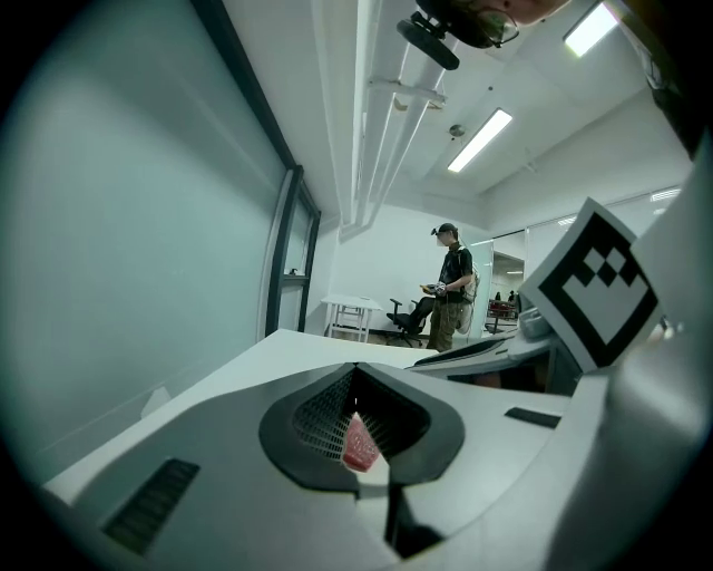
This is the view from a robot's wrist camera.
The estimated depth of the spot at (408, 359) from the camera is 51 centimetres.
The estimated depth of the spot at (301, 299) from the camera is 212 centimetres.
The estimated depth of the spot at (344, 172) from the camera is 145 centimetres.
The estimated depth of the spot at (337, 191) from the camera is 147 centimetres.
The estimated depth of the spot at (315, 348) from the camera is 48 centimetres.
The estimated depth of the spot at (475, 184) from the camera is 289 centimetres.
